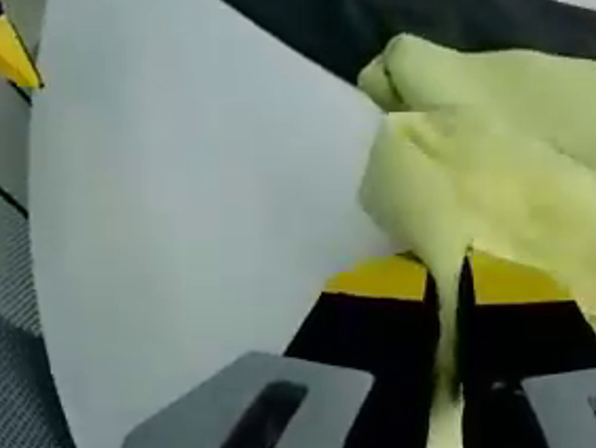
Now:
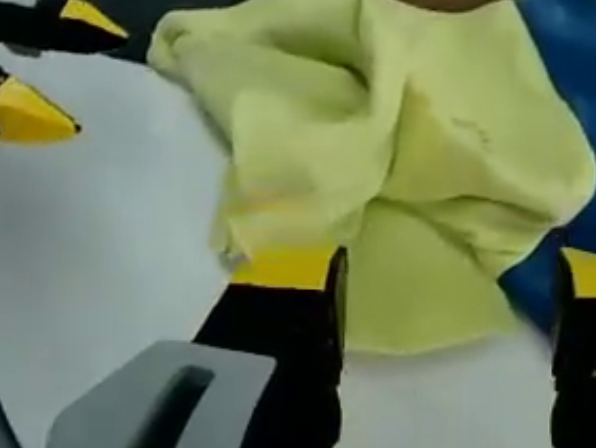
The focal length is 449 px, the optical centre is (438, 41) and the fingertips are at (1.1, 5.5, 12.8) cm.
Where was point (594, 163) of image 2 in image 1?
out of view
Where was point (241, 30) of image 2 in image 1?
[479, 86]
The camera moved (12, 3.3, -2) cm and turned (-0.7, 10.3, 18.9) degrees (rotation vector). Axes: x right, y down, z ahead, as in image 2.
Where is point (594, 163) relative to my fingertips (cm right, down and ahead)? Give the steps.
Same point in image 1: out of view, so can't triangulate
Depth by eye ≈ 16.2 cm
Right of the camera ≈ 6.0 cm
Down from the camera ≈ 4.7 cm
Offset = (right, down, depth) - fingertips = (6.0, 4.7, 16.2) - (1.1, 5.5, 12.8) = (4.9, -0.8, 3.4) cm
Between the fingers? no
